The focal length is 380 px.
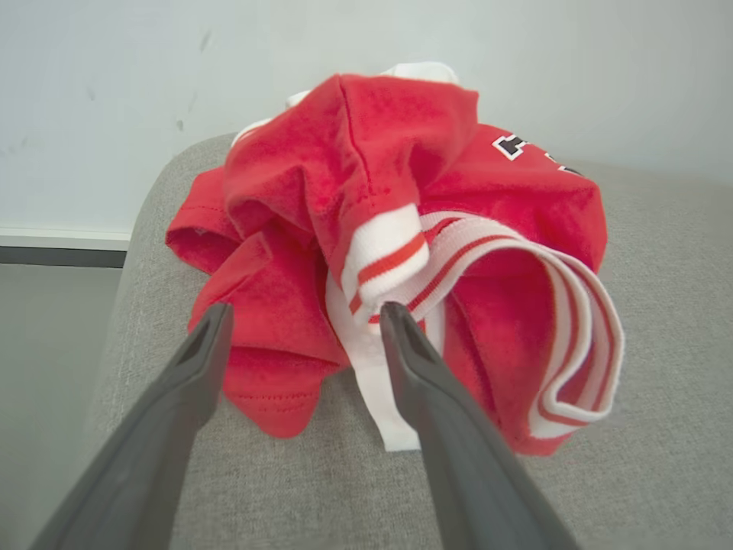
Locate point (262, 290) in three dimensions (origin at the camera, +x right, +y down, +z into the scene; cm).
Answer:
(-3.8, 0.6, 13.2)

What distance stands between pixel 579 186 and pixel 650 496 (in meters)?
0.12

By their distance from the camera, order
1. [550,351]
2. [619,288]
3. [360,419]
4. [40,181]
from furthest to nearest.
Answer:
[40,181] > [619,288] > [360,419] > [550,351]

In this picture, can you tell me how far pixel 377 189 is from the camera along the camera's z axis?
8.6 cm

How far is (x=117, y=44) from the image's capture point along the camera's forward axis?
1.131 feet

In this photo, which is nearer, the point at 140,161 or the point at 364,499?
the point at 364,499

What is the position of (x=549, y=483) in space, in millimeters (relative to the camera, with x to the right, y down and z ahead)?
(70, 79, 142)

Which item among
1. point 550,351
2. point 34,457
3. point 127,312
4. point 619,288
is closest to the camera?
point 550,351

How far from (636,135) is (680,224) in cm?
27.1

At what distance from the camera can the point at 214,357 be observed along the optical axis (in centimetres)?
8.4

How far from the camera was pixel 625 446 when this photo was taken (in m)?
0.16

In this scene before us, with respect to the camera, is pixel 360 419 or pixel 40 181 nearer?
pixel 360 419

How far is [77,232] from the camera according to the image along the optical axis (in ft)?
1.60

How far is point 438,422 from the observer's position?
0.07 m

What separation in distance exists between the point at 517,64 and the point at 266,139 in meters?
0.40

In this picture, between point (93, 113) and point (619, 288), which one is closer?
point (619, 288)

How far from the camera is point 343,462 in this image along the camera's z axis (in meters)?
0.13

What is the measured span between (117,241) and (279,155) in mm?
510

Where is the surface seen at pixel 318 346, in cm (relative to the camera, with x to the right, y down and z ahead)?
(-1.7, 2.5, 12.9)

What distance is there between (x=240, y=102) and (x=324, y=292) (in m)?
0.35

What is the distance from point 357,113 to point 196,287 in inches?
4.99

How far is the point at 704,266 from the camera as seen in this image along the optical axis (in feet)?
0.88

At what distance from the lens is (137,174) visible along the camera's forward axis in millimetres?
446
